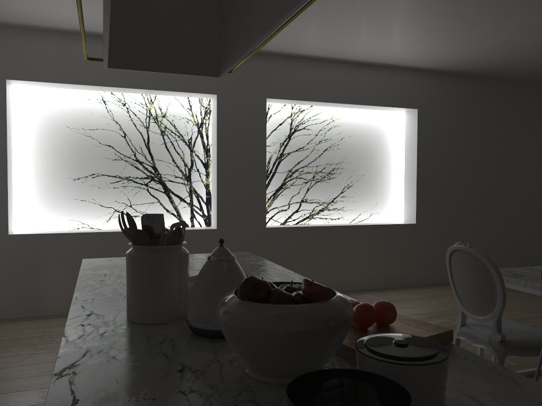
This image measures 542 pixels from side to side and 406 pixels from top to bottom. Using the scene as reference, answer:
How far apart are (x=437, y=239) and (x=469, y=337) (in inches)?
121

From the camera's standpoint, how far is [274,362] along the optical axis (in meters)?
0.84

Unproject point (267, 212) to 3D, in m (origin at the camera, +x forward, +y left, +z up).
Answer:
(5.03, 0.04, -0.10)

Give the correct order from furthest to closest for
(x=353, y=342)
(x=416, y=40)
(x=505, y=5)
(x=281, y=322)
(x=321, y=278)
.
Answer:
(x=321, y=278)
(x=416, y=40)
(x=505, y=5)
(x=353, y=342)
(x=281, y=322)

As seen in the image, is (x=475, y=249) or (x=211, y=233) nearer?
(x=475, y=249)

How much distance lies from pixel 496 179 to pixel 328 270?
7.85 feet

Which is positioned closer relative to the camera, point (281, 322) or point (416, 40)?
point (281, 322)

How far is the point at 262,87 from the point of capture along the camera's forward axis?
178 inches

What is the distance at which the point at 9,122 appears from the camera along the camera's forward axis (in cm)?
391

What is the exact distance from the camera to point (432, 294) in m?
4.76

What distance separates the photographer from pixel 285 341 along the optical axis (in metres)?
0.81

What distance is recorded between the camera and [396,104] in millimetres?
5046

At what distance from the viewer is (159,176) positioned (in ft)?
15.2

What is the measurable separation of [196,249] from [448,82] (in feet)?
11.0

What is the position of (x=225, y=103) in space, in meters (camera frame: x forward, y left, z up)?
(4.41, 0.43, 0.93)

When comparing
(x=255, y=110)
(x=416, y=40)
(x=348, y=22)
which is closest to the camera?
(x=348, y=22)

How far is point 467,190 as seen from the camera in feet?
17.8

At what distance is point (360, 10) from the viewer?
3.41 meters

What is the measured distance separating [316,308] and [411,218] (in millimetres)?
4659

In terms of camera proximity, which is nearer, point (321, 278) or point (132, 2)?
point (132, 2)

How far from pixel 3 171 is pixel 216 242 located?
1.88 m

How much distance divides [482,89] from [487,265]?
3.91 metres

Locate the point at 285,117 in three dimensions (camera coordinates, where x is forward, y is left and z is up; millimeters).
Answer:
(5059, -151, 927)
